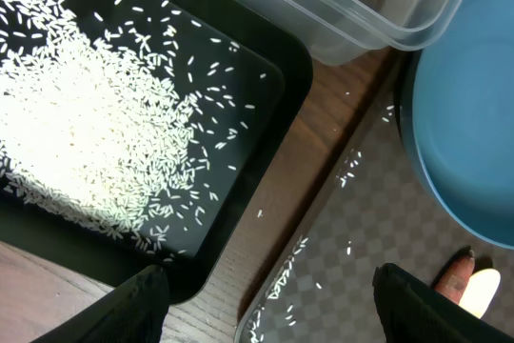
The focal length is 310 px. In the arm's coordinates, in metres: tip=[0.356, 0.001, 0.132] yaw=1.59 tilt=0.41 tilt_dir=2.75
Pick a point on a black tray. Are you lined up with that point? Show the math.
Black tray: at (271, 55)
Spot straight below the gripper: (238, 209)
Gap right in the picture ≈ 0.024 m
Gap up in the picture ≈ 0.105 m
Picture right, in the arm's axes = (cos(yaw), sin(yaw)) = (cos(1.59), sin(1.59)) = (-0.019, 1.000)
Picture up, in the arm's axes = (-sin(yaw), cos(yaw)) = (-1.000, -0.019)
Move = gap right × picture right + gap up × picture up = 0.024 × (-0.019, 1.000) + 0.105 × (-1.000, -0.019) = (-0.105, 0.022) m
New position = tip + move = (0.356, 0.001) + (-0.105, 0.022) = (0.251, 0.023) m
Distance to move = √((-0.105)² + 0.022²) = 0.107 m
Lined up (within 0.02 m)? 0.107 ≥ 0.02, so no
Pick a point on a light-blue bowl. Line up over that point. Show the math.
Light-blue bowl: at (487, 124)
Spot straight below the gripper: (238, 209)
Gap right in the picture ≈ 0.207 m
Gap up in the picture ≈ 0.062 m
Picture right, in the arm's axes = (cos(yaw), sin(yaw)) = (cos(1.59), sin(1.59)) = (-0.019, 1.000)
Picture up, in the arm's axes = (-sin(yaw), cos(yaw)) = (-1.000, -0.019)
Move = gap right × picture right + gap up × picture up = 0.207 × (-0.019, 1.000) + 0.062 × (-1.000, -0.019) = (-0.066, 0.206) m
New position = tip + move = (0.356, 0.001) + (-0.066, 0.206) = (0.290, 0.207) m
Distance to move = √((-0.066)² + 0.206²) = 0.216 m
Lined up to begin with (within 0.02 m)? 0.216 ≥ 0.02, so no
